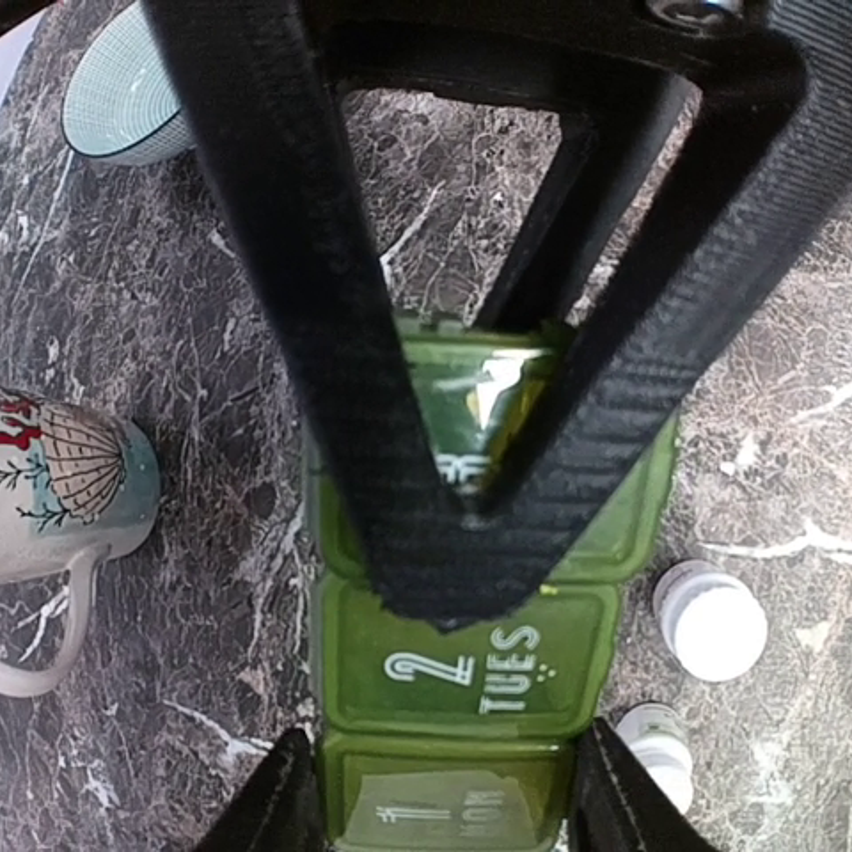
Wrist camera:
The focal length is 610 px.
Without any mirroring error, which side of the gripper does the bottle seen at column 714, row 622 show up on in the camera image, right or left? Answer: right
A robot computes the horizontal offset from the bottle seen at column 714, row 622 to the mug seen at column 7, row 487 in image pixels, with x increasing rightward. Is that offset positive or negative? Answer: negative
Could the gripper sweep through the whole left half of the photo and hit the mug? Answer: yes
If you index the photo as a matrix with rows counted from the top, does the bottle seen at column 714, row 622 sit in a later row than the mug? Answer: yes
